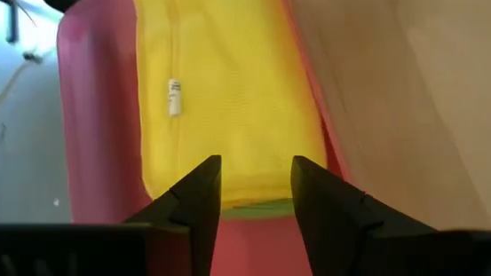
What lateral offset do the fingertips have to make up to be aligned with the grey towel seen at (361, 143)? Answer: This photo doesn't show any grey towel.
